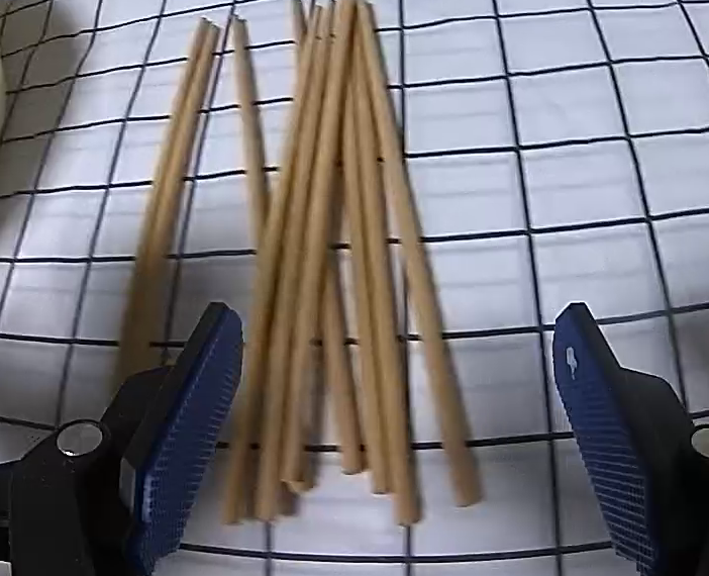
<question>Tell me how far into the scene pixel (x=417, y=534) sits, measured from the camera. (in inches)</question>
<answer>Close to 7.6 inches.</answer>
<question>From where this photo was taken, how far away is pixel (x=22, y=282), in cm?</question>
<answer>That's 26.7 centimeters.</answer>
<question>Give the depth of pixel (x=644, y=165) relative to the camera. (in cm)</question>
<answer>Roughly 22.6 centimeters from the viewpoint.</answer>
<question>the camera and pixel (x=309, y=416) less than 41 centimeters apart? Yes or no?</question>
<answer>Yes.</answer>
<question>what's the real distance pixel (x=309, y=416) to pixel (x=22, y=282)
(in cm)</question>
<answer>They're about 15.7 centimeters apart.</answer>
